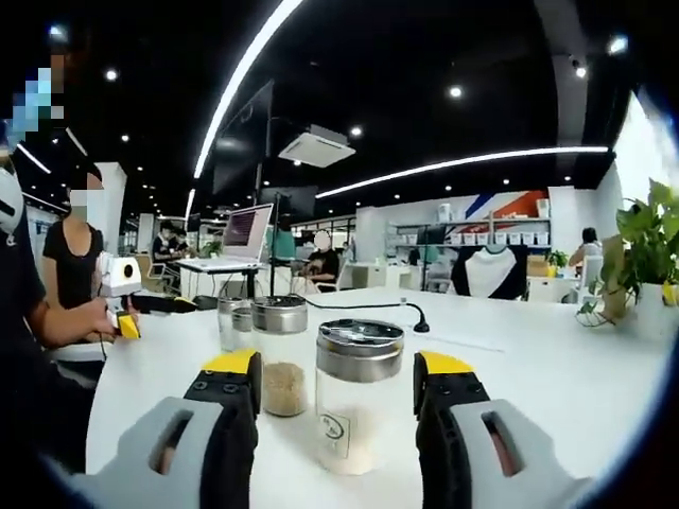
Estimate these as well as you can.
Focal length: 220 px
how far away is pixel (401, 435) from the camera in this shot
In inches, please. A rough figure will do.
5 in
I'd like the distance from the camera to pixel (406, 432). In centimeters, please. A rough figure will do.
14 cm
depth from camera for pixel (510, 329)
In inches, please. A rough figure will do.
13 in
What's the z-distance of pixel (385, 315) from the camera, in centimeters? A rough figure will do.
44 cm
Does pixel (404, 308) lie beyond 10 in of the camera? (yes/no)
Yes
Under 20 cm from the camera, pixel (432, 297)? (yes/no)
No
